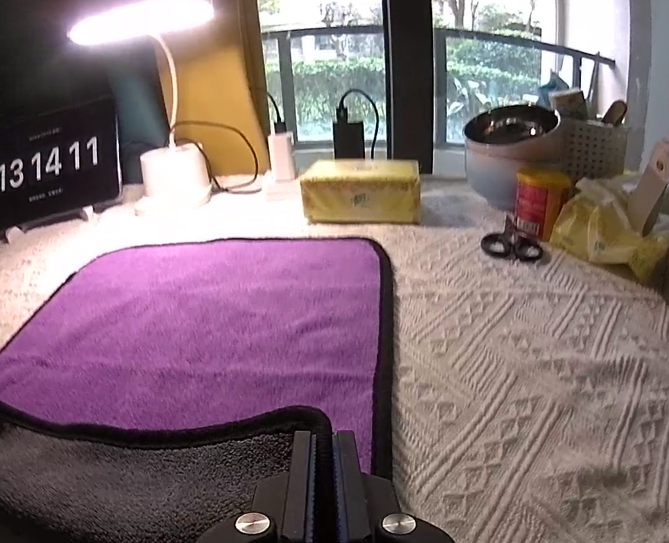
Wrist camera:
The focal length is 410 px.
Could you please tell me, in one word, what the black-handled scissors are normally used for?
Cutting

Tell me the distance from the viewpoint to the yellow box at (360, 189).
41.2 cm

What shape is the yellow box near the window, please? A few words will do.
A rectangular block

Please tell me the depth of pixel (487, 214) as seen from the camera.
44.5 cm

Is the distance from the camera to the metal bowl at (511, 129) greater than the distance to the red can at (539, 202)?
yep

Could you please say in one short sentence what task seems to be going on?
The gripper seems to be folding or unfolding a two-sided cloth.

